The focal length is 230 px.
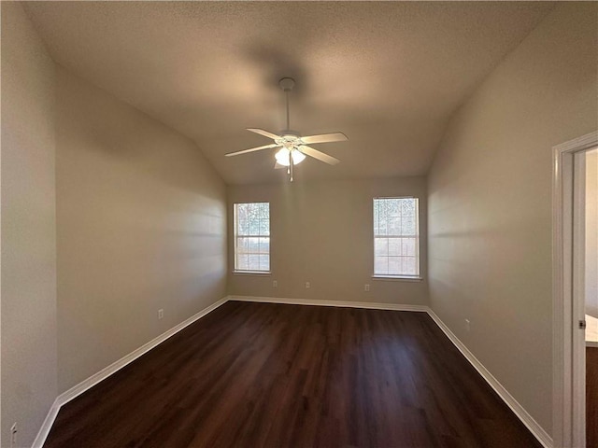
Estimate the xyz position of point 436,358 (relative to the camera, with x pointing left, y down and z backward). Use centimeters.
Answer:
(-159, 156, -272)

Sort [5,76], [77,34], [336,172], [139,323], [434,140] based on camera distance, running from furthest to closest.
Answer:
1. [336,172]
2. [434,140]
3. [139,323]
4. [77,34]
5. [5,76]

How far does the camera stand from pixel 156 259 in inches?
122

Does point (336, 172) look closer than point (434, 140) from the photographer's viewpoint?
No

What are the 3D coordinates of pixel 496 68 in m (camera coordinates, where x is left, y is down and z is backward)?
(-1.72, -1.35, -2.04)

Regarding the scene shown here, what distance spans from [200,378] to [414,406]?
2007 mm

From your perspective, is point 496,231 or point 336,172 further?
point 336,172

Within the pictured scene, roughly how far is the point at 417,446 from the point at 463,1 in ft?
9.54

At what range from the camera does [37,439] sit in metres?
1.60

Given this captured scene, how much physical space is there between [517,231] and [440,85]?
154cm

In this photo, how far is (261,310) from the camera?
4406mm

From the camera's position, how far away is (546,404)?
5.25 ft

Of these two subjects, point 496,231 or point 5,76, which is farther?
point 496,231

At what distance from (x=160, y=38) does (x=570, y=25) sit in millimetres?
2643

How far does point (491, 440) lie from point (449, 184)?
2.67m

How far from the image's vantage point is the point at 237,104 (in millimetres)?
2672

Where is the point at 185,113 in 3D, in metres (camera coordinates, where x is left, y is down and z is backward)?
(1.41, -1.37, -2.91)

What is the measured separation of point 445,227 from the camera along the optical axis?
3.40 meters

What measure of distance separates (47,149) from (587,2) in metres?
3.62

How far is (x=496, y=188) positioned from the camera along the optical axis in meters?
2.11

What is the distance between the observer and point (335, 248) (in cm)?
470

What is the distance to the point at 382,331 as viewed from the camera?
3.46 m

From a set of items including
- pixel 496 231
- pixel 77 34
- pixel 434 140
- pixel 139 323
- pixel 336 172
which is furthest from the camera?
pixel 336 172
